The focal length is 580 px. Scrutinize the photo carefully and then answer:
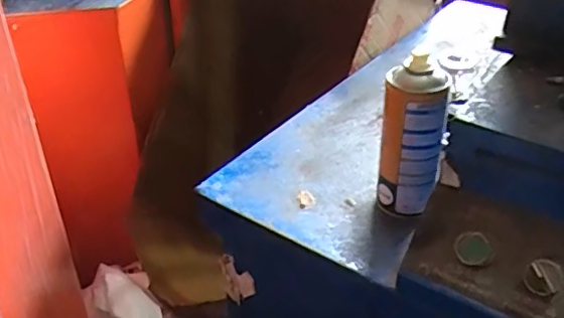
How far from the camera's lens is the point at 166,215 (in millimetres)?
1254

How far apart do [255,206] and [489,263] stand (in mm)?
266

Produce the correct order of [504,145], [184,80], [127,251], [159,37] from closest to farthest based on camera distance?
1. [504,145]
2. [159,37]
3. [184,80]
4. [127,251]

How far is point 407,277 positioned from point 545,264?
119 millimetres

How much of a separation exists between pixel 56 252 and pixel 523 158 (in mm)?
676

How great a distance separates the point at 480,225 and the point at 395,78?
0.541ft

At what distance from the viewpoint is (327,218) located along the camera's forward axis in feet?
2.142

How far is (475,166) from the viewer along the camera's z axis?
0.511 m

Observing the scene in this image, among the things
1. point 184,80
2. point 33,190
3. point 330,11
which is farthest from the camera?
point 330,11

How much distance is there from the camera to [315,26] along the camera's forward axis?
1539 mm

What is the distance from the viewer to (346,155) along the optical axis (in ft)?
2.472

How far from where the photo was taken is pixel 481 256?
50.0 centimetres

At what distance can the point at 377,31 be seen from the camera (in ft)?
3.255

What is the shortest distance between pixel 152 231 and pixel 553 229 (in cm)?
91.8

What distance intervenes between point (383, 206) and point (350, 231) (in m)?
0.053

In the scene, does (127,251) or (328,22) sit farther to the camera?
(328,22)

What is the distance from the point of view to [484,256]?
500 millimetres

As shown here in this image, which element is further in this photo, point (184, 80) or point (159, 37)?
point (184, 80)

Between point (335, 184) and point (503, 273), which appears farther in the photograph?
point (335, 184)

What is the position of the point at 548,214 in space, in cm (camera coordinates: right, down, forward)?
(22.4, 4.7, 49.1)

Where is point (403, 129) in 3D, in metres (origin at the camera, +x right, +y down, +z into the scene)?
(0.123, -0.030, 0.590)

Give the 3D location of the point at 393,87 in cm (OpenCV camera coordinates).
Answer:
(11.1, -7.2, 58.1)

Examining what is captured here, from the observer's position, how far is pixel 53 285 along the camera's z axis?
2.991 ft
